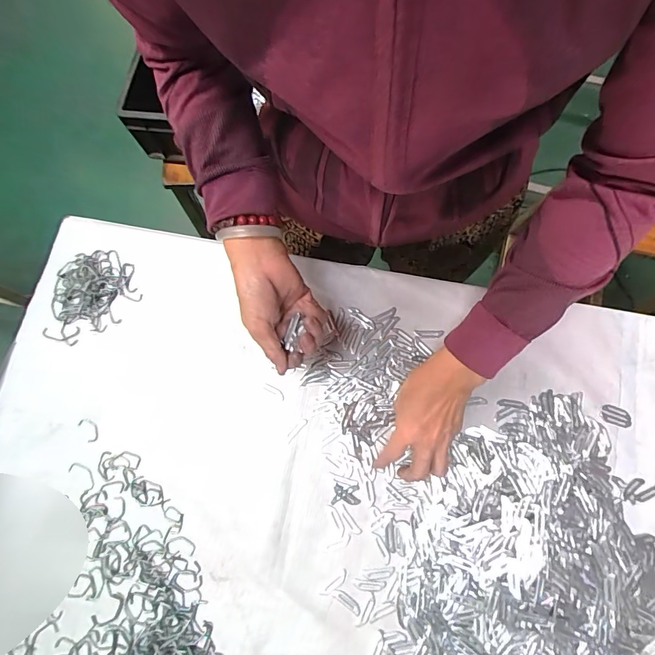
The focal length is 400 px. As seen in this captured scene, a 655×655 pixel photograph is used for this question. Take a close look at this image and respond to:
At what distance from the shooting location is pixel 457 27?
8.12 inches

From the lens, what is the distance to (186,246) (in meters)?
0.592

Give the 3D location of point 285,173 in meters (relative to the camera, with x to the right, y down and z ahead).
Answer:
(-0.046, -0.168, 0.437)

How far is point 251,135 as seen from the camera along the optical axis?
15.10 inches

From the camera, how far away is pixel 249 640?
429 millimetres

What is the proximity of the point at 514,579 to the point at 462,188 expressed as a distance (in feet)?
1.311

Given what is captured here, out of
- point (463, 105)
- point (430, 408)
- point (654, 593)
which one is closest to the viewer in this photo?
point (463, 105)

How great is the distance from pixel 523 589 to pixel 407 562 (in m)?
0.117

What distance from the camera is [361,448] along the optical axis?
0.466m

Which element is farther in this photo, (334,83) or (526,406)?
(526,406)

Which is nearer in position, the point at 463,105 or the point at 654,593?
the point at 463,105

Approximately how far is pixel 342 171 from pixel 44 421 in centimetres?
45.1

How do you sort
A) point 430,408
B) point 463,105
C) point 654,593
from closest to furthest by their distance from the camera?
point 463,105
point 430,408
point 654,593

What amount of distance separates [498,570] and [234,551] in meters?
0.284

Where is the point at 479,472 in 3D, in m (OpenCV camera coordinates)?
(0.172, 0.164, 0.451)

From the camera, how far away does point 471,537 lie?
429 millimetres

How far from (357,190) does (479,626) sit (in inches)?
18.20

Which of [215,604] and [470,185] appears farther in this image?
[215,604]

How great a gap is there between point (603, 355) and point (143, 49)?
59.0 centimetres

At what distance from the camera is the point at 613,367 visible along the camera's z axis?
19.12 inches

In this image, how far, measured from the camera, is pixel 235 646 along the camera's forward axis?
42.9 cm

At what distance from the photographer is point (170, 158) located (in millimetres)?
763

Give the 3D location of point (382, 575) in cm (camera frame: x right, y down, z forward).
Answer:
(6.1, 27.4, 44.1)
